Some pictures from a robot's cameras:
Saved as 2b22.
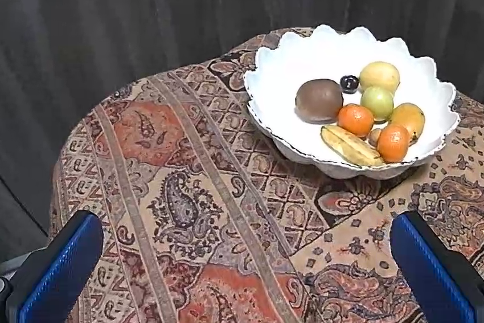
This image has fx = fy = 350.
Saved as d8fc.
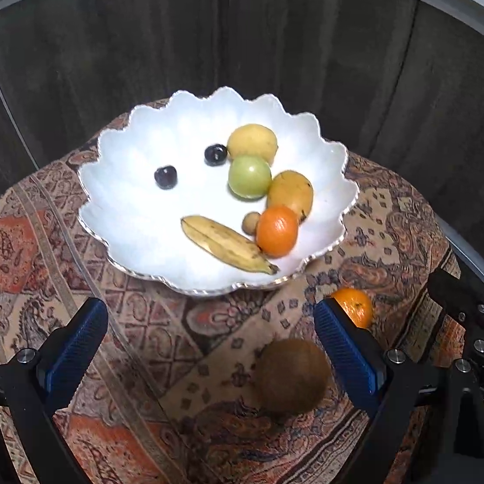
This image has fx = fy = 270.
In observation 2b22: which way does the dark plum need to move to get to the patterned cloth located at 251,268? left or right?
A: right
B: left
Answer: B
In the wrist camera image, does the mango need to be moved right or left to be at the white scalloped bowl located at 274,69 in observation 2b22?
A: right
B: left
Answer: B
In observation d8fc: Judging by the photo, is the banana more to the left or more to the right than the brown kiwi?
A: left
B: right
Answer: A
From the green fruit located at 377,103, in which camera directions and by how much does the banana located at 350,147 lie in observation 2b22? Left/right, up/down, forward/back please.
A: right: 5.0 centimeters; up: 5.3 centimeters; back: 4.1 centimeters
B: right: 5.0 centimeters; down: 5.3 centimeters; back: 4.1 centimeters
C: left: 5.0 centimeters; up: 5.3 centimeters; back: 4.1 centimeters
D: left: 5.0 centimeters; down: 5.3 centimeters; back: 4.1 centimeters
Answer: D
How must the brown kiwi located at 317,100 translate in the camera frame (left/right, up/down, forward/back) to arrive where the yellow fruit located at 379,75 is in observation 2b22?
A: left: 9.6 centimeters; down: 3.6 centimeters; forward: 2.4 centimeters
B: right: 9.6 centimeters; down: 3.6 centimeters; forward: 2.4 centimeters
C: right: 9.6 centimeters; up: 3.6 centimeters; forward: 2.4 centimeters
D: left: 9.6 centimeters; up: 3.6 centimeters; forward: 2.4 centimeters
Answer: C
